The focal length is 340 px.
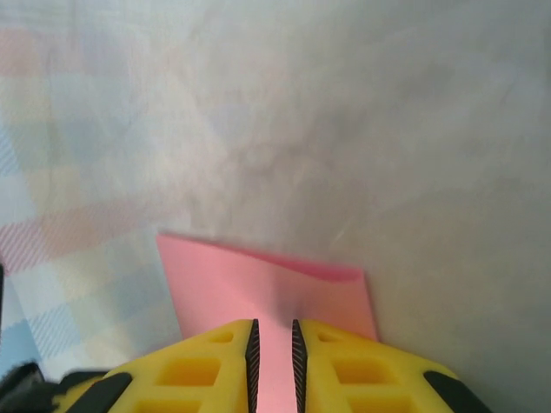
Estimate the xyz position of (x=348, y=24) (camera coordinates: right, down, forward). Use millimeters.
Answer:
(13, -33, 62)

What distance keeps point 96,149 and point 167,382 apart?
0.126 metres

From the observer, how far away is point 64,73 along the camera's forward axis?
15.8cm

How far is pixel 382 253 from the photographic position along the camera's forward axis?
70 millimetres

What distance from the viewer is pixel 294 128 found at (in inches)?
3.02

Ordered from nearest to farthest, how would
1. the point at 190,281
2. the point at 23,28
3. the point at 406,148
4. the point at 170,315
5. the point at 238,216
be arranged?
the point at 406,148 < the point at 238,216 < the point at 190,281 < the point at 170,315 < the point at 23,28

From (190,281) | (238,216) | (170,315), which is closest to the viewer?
(238,216)

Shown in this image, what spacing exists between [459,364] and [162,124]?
0.105 metres

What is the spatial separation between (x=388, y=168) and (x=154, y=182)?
0.092 metres

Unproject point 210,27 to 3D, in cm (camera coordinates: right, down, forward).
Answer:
(-1.6, -4.5, 8.6)

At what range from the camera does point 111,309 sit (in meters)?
0.211

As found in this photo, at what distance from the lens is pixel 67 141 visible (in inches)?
7.15

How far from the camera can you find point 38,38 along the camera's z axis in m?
0.169

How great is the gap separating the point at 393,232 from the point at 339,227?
0.041 feet

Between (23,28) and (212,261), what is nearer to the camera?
(212,261)

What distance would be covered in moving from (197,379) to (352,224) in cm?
4.6

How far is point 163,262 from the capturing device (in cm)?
14.1

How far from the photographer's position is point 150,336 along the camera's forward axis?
0.177 meters

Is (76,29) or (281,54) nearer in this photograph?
(281,54)

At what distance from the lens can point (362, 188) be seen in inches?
2.73

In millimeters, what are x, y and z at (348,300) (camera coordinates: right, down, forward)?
(17, 22, 79)

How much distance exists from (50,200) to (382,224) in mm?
249
